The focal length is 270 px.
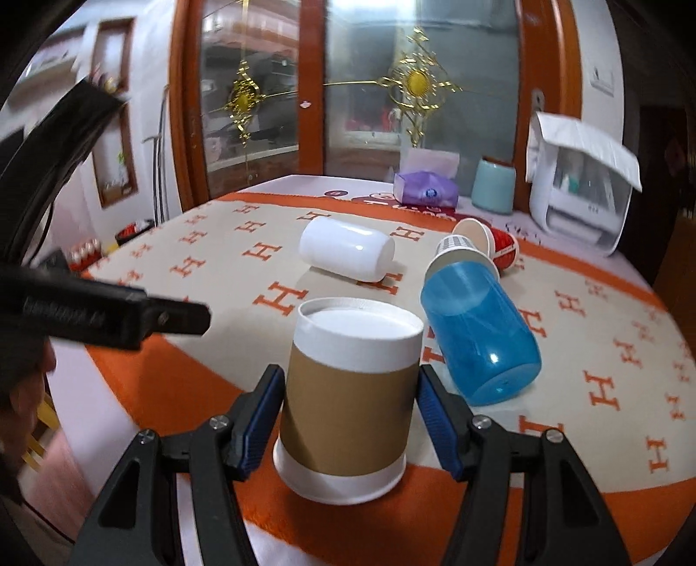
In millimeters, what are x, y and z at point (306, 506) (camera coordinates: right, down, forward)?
(-23, 115, 115)

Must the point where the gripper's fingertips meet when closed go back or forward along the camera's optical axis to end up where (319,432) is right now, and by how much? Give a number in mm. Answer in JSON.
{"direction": "back", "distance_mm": 31}

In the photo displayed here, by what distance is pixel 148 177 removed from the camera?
1.058 metres

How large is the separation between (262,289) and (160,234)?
352 millimetres

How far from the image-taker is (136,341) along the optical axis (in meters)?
0.074

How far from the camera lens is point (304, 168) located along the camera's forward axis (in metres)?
0.840

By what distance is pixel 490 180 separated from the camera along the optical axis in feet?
1.725

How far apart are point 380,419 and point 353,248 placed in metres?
0.197

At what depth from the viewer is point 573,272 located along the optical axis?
33.9cm

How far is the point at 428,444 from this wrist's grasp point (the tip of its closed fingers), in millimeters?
77

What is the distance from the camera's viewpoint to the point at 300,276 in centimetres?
30.4

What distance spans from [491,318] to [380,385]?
0.111m

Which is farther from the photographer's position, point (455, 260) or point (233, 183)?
point (233, 183)

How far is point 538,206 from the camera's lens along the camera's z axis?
49.7cm

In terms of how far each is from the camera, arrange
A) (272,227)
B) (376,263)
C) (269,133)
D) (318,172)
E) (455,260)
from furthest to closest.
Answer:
(269,133) > (318,172) > (272,227) > (376,263) > (455,260)

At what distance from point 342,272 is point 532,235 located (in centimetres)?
46.0

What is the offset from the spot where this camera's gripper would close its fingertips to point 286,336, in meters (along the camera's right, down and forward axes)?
(-0.056, -0.004, 0.096)

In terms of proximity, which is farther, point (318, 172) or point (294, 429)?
point (318, 172)

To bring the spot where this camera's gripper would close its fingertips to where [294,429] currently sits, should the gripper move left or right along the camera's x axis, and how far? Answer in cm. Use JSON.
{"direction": "left", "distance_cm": 2.5}

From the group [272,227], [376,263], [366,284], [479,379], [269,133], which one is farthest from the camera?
[269,133]

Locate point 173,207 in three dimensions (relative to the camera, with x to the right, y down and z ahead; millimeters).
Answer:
(-1006, -528, 1216)

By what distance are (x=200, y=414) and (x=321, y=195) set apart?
0.559 m

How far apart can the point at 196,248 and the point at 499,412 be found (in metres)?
0.449

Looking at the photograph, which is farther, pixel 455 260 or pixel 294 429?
pixel 455 260

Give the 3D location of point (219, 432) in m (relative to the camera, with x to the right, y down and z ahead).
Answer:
(-0.041, 0.043, 0.071)

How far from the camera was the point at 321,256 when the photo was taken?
284 mm

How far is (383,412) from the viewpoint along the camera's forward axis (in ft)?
0.325
